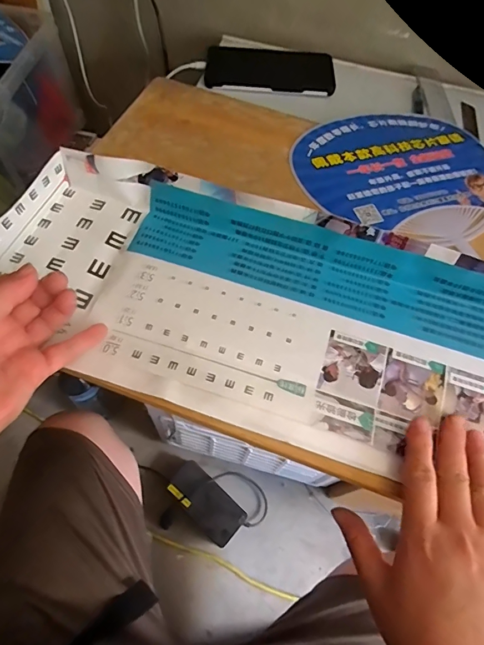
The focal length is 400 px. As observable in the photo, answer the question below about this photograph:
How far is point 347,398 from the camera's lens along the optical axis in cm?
29.7

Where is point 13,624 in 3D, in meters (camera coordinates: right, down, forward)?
(-0.225, 0.297, 0.392)

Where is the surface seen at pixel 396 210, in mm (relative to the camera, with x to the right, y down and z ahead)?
(153, -111, 394)

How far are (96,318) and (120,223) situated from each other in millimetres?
99

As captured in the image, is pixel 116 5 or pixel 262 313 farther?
pixel 116 5

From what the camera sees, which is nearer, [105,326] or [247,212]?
[105,326]

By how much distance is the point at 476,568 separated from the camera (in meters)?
0.224

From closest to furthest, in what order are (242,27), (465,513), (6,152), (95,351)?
(465,513)
(95,351)
(6,152)
(242,27)

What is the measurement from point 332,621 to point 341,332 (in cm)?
36.4

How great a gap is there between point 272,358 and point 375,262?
0.126 m

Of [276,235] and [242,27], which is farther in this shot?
[242,27]

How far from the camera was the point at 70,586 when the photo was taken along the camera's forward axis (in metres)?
0.432

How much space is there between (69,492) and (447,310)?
46.9cm

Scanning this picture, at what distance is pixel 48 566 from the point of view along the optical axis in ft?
1.435

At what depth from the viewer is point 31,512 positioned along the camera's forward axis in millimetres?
465

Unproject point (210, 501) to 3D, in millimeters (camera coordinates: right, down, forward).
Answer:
(-65, 369, 820)

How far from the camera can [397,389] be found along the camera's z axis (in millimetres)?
300

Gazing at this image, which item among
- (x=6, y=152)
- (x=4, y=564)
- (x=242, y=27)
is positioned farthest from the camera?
(x=242, y=27)

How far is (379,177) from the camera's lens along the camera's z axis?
1.366ft

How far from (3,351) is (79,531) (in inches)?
12.26

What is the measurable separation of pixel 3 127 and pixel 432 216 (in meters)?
0.491

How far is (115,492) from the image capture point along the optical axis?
0.524m

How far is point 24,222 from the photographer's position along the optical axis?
1.085ft
